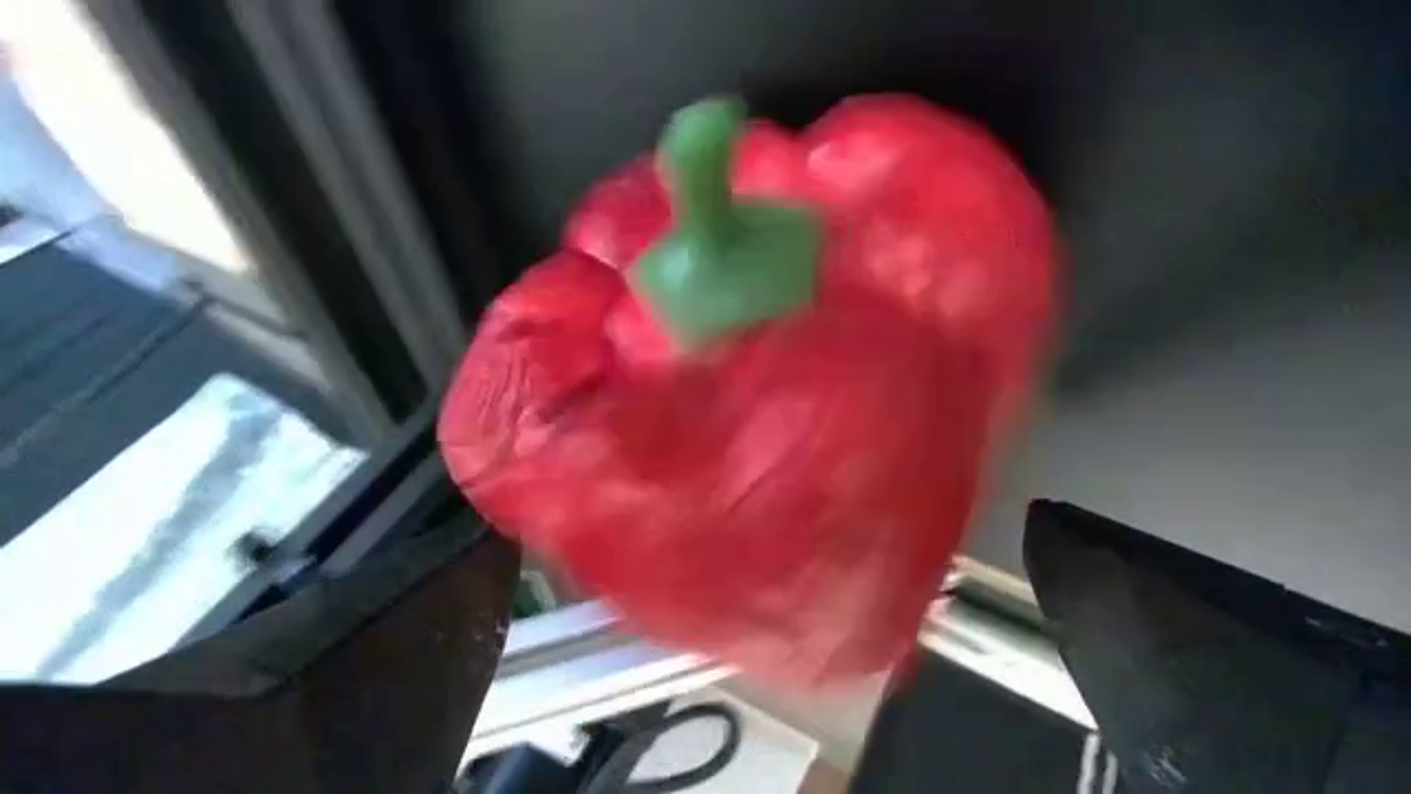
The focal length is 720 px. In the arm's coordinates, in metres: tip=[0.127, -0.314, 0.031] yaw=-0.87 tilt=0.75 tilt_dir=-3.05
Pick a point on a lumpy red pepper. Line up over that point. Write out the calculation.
Lumpy red pepper: pixel (770, 420)
Going straight down, the gripper lands at: (874, 348)
Error right in the image ≈ 0.000 m
Error up in the image ≈ 0.039 m, after correcting for the viewing angle (in raw pixels, the point is below the landing spot)
Image right, in the arm's axes = (cos(yaw), sin(yaw)) = (cos(-0.87), sin(-0.87)) = (0.645, -0.764)
Image up, in the arm's axes = (-sin(yaw), cos(yaw)) = (0.764, 0.645)
Move = error right * image right + error up * image up = 0.000 * (0.645, -0.764) + 0.039 * (0.764, 0.645) = (0.030, 0.025) m
Target = tip + move = (0.127, -0.314) + (0.030, 0.025) = (0.157, -0.289) m
Distance to move = sqrt(0.030^2 + 0.025^2) = 0.039 m
Lined up already (within 0.02 m)? 0.039 >= 0.02, so no
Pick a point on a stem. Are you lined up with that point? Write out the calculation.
Stem: pixel (717, 232)
Going straight down, the gripper lands at: (874, 348)
Error right in the image ≈ -0.011 m
Error up in the image ≈ 0.052 m
Image right, in the arm's axes = (cos(yaw), sin(yaw)) = (cos(-0.87), sin(-0.87)) = (0.645, -0.764)
Image up, in the arm's axes = (-sin(yaw), cos(yaw)) = (0.764, 0.645)
Move = error right * image right + error up * image up = -0.011 * (0.645, -0.764) + 0.052 * (0.764, 0.645) = (0.033, 0.042) m
Target = tip + move = (0.127, -0.314) + (0.033, 0.042) = (0.160, -0.272) m
Distance to move = sqrt(0.033^2 + 0.042^2) = 0.053 m
Lined up (within 0.02 m)? 0.053 >= 0.02, so no
